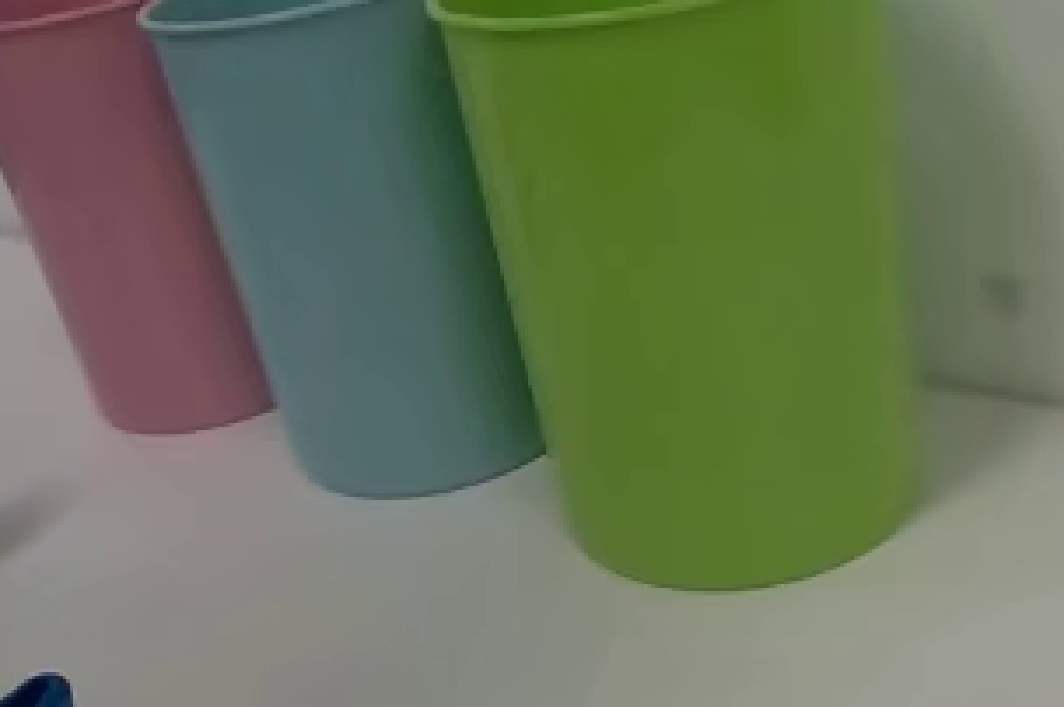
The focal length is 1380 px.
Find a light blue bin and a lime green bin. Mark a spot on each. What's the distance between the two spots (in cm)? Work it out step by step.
Light blue bin: at (327, 141), depth ≈ 54.0 cm
Lime green bin: at (691, 187), depth ≈ 44.5 cm
Difference across the image ≈ 13.7 cm
Depth difference = 54.0 - 44.5 = 9.5 cm
Straight-line distance = sqrt(difference across the image^2 + depth difference^2) = sqrt(13.7^2 + 9.5^2) = 16.7 cm
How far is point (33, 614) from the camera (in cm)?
59.0
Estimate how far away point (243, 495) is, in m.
0.651
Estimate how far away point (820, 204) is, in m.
0.456
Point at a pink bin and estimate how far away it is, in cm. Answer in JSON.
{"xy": [71, 96], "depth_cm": 63.9}
